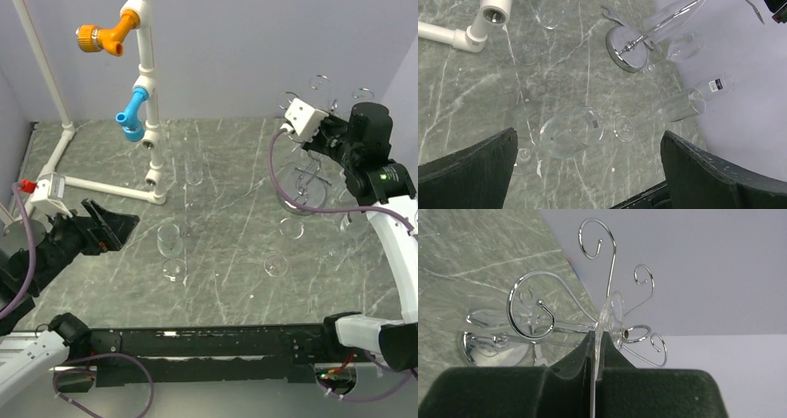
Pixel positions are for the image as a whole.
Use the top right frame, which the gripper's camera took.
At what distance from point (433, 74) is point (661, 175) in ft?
1.819

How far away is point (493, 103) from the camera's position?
439 mm

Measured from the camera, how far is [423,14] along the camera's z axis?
415 mm

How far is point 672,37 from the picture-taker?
93.0 cm

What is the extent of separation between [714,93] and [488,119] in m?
0.498

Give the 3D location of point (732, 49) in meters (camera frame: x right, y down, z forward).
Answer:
(0.415, -0.178, 0.784)

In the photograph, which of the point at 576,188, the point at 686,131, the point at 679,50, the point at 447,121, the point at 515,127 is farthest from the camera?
the point at 686,131

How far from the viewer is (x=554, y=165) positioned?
47.1cm

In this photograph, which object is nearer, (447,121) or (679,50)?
(447,121)

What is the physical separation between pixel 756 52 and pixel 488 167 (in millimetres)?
829

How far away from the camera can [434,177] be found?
0.246 feet

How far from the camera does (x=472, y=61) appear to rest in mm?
440

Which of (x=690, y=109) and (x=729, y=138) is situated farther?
(x=729, y=138)

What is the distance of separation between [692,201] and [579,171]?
41.9cm

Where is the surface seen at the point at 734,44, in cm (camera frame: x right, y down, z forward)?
(41.9, -18.9, 77.5)

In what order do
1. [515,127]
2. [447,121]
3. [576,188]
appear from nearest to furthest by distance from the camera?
[447,121], [515,127], [576,188]

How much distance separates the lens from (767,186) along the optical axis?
0.223 feet

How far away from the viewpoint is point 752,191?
62 mm

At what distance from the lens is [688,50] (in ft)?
2.137

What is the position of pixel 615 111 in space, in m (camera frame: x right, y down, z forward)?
(0.034, 0.019, 0.620)

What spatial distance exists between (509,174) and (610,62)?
562 mm

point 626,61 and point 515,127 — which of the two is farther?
point 626,61

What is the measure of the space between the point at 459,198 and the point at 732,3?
899 millimetres
